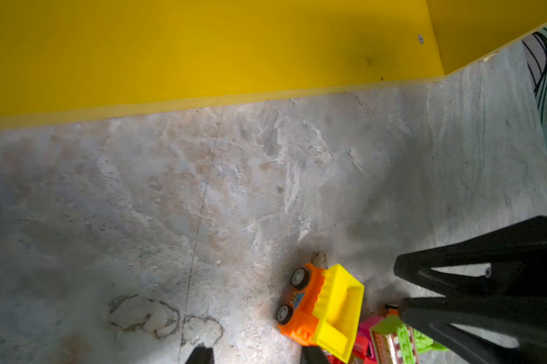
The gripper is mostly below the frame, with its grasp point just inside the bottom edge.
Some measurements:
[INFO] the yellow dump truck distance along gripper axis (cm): 4
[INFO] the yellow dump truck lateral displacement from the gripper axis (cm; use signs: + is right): 4
